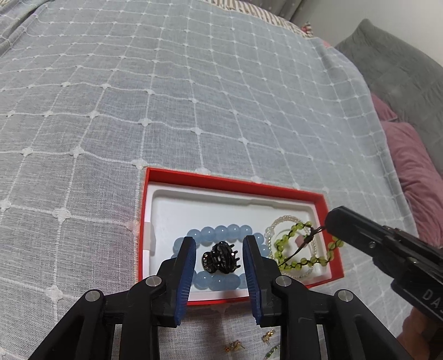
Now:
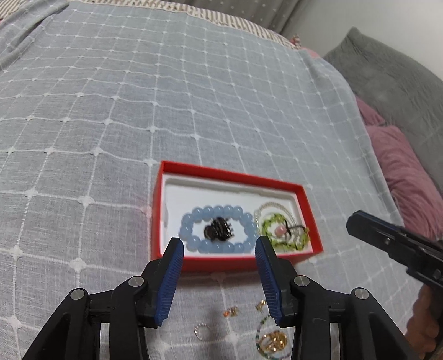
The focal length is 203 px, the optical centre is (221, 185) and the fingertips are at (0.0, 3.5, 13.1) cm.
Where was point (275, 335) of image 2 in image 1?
out of view
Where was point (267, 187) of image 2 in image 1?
[281, 198]
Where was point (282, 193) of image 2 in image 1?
[298, 204]
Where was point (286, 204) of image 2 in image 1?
[303, 218]
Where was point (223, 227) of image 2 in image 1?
[227, 257]
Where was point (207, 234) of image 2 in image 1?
[206, 265]
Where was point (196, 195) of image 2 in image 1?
[194, 210]
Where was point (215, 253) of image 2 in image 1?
[216, 288]
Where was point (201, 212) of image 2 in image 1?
[199, 235]
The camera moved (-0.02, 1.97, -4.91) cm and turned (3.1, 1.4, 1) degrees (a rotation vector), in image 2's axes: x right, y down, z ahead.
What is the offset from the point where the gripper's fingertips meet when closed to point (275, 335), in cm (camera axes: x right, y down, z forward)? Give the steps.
In image 1: out of view, so can't triangulate
Estimated depth ≈ 17.5 cm
Right of the camera ≈ 6.0 cm
Down from the camera ≈ 16.7 cm
From the fingertips = (right, down, depth) − fingertips = (6.0, 16.7, 17.5) − (0.0, 3.5, 13.1) = (6.0, 13.2, 4.4) cm
Is that point where the fingertips would close? no
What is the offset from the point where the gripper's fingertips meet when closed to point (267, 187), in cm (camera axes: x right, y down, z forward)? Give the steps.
In image 1: (281, 198)
Lens distortion: small
Without the rotation = (281, 198) rotated by (-3.1, -1.4, -1) degrees = (276, 208)
Shift in y = 208 − 187 = 21 px
Pixels from centre = 208 − 185 = 23 px
Depth = (focal length × move down − pixels from centre × move ahead) ÷ shift = (203 × 1.97 − 23 × (-4.91)) ÷ 21 = (399.91 − (-112.93)) ÷ 21 = 512.84 ÷ 21 = 24.4 cm
Right of the camera = (x − centre x) × depth ÷ focal length = (267 − 221) × 24.4 ÷ 203 = 5.5 cm
Down from the camera = (y − centre y) × depth ÷ focal length = (187 − 185) × 24.4 ÷ 203 = 0.2 cm
From the fingertips = (right, down, depth) − fingertips = (5.5, 0.2, 24.4) − (0.0, 3.5, 13.1) = (5.5, -3.3, 11.3) cm
Is that point where the fingertips would close? no
